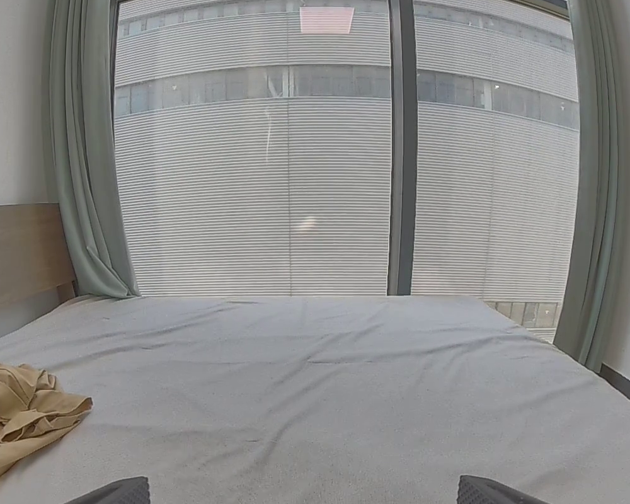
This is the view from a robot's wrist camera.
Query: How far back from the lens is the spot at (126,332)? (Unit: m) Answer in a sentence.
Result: As far as I can tell, the spot at (126,332) is 0.95 m from the camera.
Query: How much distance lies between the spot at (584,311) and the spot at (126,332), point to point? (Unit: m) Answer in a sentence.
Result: The 3D distance between the spot at (584,311) and the spot at (126,332) comes to 2.00 m.
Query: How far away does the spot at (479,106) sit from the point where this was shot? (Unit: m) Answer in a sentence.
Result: The range from the camera to the spot at (479,106) is 1.43 m.
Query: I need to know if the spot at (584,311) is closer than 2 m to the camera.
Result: yep
